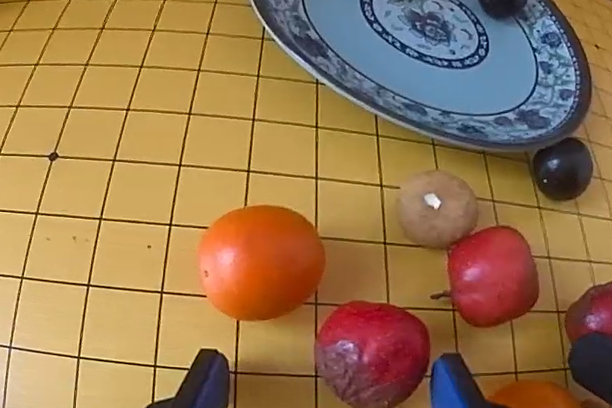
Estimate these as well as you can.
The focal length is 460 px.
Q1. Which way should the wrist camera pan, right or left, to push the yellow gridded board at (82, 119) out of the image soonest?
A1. right

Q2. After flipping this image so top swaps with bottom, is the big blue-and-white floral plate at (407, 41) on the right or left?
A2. right

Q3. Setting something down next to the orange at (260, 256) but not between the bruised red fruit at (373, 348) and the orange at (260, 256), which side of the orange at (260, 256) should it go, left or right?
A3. left

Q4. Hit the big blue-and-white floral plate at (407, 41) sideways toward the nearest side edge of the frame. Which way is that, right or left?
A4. right

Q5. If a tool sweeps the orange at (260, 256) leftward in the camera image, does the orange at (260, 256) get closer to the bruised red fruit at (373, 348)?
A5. no

